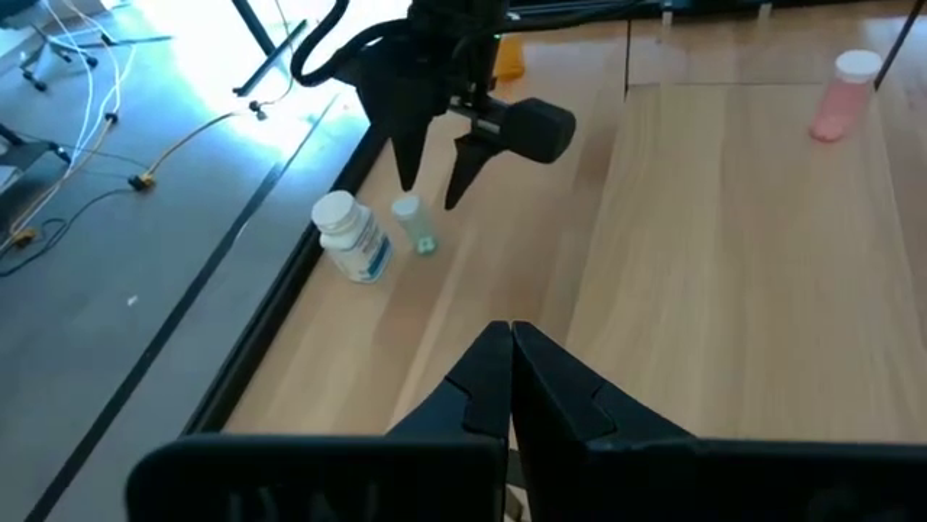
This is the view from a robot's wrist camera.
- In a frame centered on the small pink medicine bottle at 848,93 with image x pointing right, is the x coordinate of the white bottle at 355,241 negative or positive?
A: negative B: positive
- A
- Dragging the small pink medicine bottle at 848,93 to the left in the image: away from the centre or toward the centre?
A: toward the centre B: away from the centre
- A
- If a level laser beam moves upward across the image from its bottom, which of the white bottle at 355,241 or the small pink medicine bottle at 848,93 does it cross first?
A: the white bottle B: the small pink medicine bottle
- A
